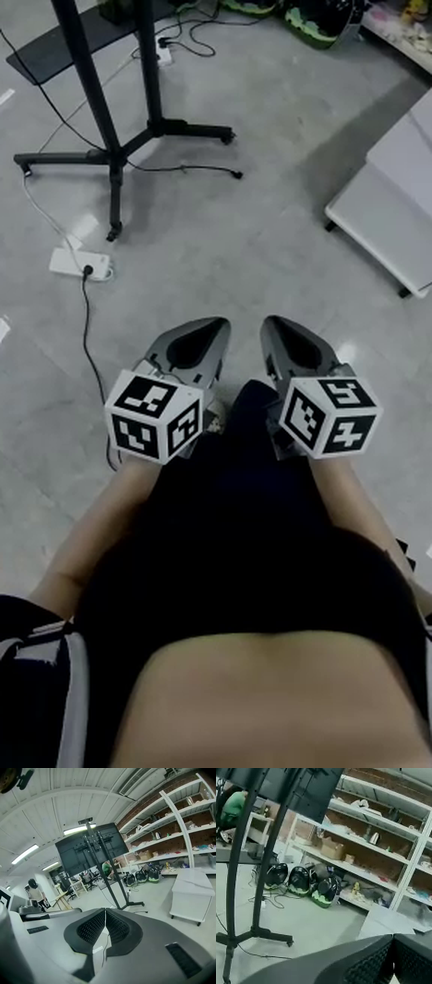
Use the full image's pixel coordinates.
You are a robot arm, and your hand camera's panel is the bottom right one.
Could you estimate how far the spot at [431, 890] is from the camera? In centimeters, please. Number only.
206.9

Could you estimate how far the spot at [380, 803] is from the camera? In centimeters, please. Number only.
233.6

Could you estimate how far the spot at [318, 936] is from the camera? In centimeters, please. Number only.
143.5

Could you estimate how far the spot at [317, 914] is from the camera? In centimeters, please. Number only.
184.2

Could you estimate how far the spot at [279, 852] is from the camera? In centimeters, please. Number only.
305.4

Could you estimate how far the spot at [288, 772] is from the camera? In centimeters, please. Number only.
82.2

